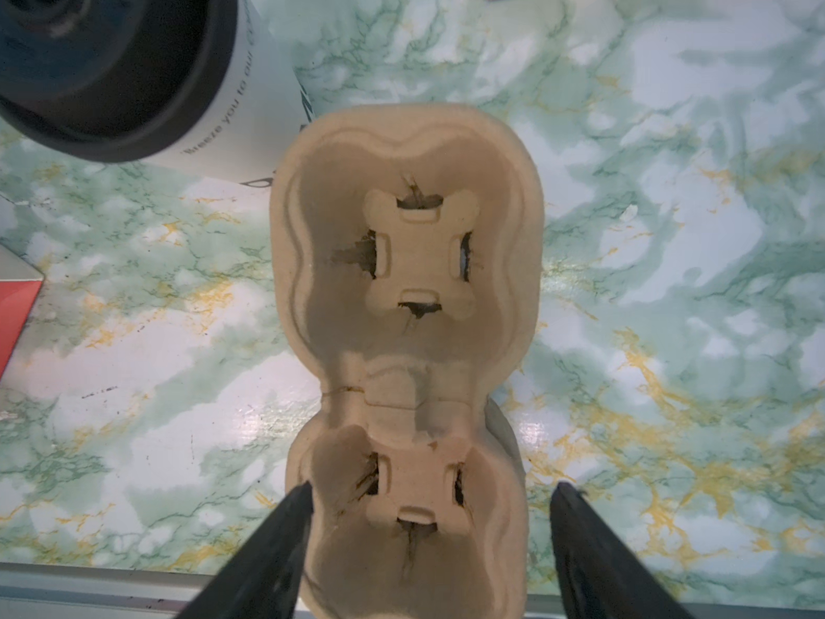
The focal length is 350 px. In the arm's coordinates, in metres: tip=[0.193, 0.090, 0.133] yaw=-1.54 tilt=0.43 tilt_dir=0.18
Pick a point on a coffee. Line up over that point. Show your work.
Coffee: at (79, 71)
Going straight down, the gripper lands at: (432, 431)
Error right in the image ≈ -0.094 m
Error up in the image ≈ 0.109 m
Image right, in the arm's axes = (cos(yaw), sin(yaw)) = (cos(-1.54), sin(-1.54)) = (0.031, -1.000)
Image up, in the arm's axes = (-sin(yaw), cos(yaw)) = (1.000, 0.031)
Move = error right × image right + error up × image up = -0.094 × (0.031, -1.000) + 0.109 × (1.000, 0.031) = (0.106, 0.097) m
Target = tip + move = (0.193, 0.090) + (0.106, 0.097) = (0.299, 0.187) m
Distance to move = √(0.106² + 0.097²) = 0.144 m
Lined up before the move (within 0.02 m)? 0.144 ≥ 0.02, so no
